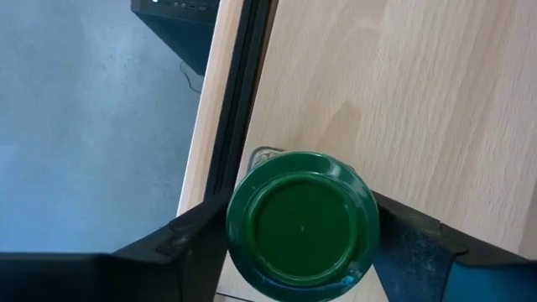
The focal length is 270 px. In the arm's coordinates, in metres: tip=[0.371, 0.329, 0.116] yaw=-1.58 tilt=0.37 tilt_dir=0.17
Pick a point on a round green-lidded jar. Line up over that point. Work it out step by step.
Round green-lidded jar: pixel (302, 226)
Where the gripper would land: (295, 200)
Error right in the picture ≈ 0.001 m
Error up in the picture ≈ -0.001 m
Picture right, in the arm's axes = (cos(yaw), sin(yaw)) = (cos(-1.58), sin(-1.58)) = (-0.009, -1.000)
Picture up, in the arm's axes = (-sin(yaw), cos(yaw)) = (1.000, -0.009)
Move = error right * picture right + error up * picture up = 0.001 * (-0.009, -1.000) + (-0.001) * (1.000, -0.009) = (-0.001, -0.001) m
Target = tip + move = (0.371, 0.329) + (-0.001, -0.001) = (0.370, 0.328) m
Length of the move = sqrt((-0.001)^2 + (-0.001)^2) = 0.001 m
Lined up before moving (within 0.02 m)? 0.001 < 0.02, so yes
